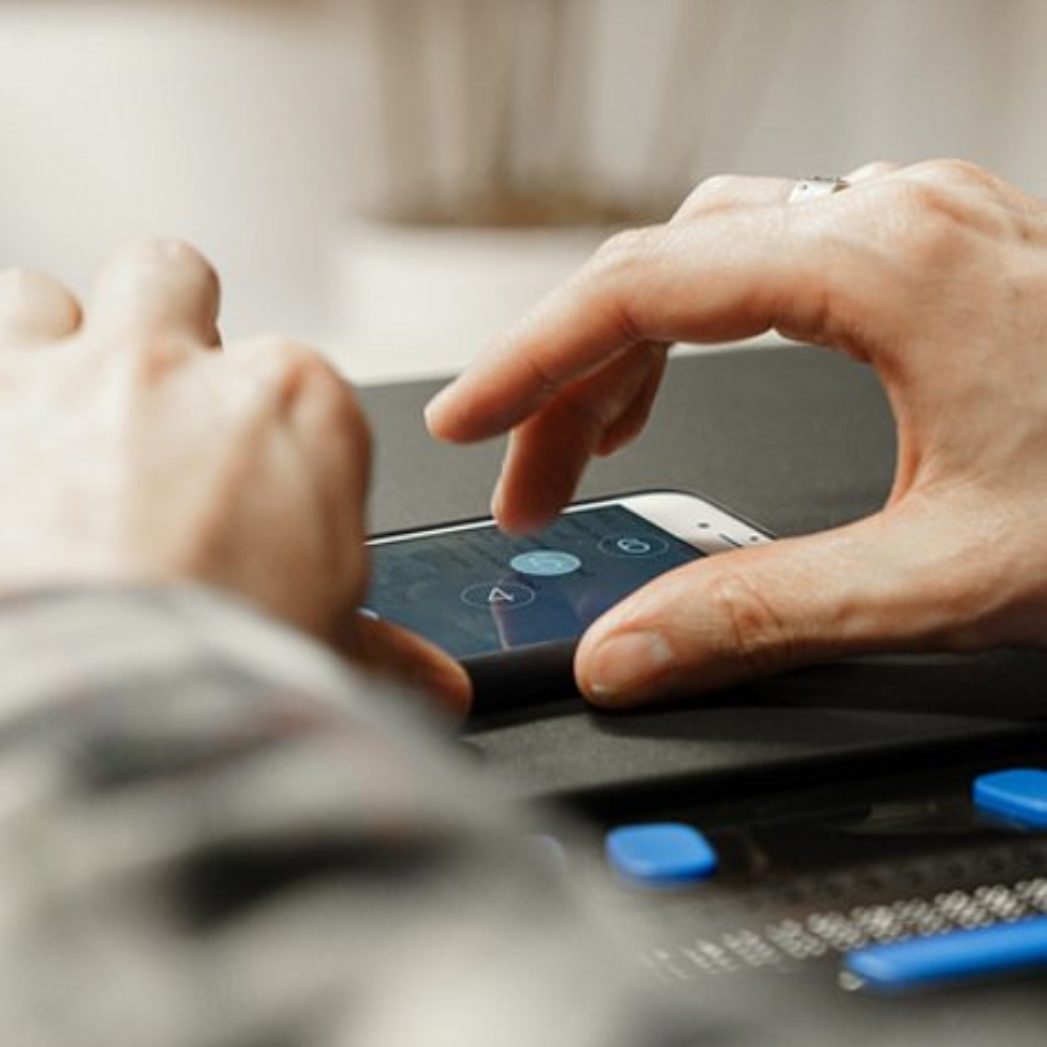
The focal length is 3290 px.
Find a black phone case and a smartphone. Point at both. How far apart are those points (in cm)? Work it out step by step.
Black phone case: at (538, 660), depth ~ 58.3 cm
Smartphone: at (538, 585), depth ~ 62.7 cm
Offset in the image plane ~ 1.2 cm
Depth offset = 62.7 - 58.3 = 4.4 cm
Distance = sqrt(offset in the image plane**2 + depth offset**2) = sqrt(1.2**2 + 4.4**2) = 4.6 cm
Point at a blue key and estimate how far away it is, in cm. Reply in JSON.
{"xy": [660, 854], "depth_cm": 51.9}
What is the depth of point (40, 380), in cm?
51.7
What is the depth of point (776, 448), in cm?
76.0
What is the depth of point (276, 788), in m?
0.37
